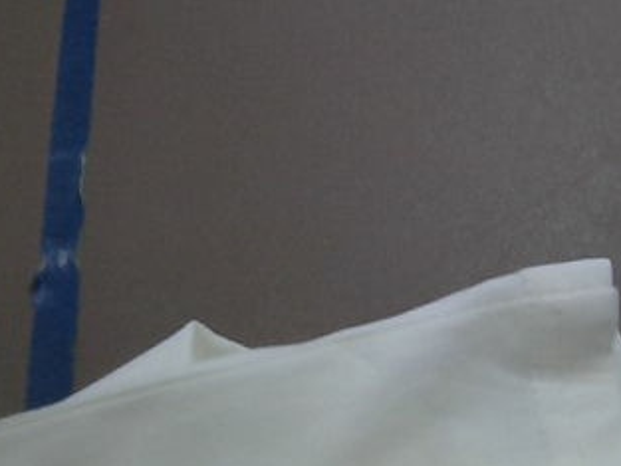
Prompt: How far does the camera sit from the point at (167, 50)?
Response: 27.6 cm.

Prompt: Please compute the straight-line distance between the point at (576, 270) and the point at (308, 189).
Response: 7.3 cm.

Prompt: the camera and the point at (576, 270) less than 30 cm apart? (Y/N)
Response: Y.

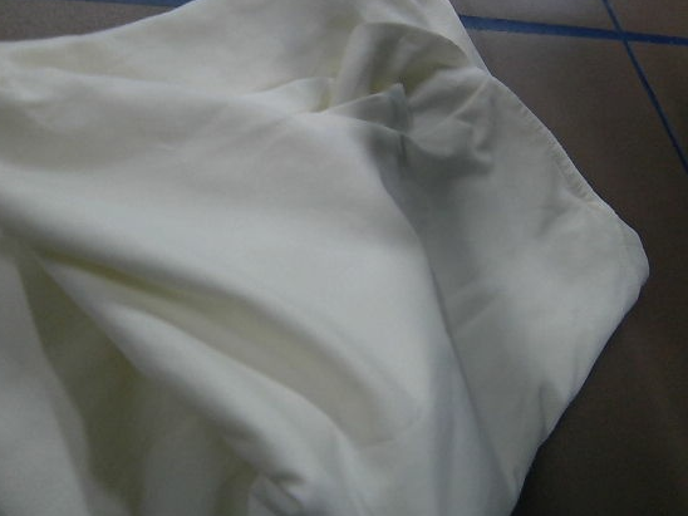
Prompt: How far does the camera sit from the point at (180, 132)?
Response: 21.2 cm.

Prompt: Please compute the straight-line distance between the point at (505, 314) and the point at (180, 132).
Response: 18.8 cm.

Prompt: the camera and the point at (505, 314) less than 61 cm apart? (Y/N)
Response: Y.

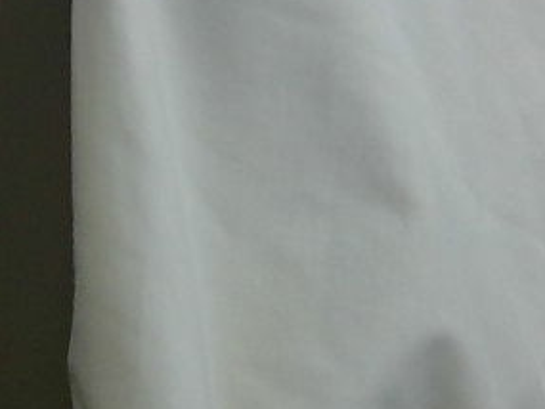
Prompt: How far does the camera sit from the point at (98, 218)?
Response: 16.1 cm.

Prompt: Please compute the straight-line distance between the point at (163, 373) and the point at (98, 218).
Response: 3.0 cm.

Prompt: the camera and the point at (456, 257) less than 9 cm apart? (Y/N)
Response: N.

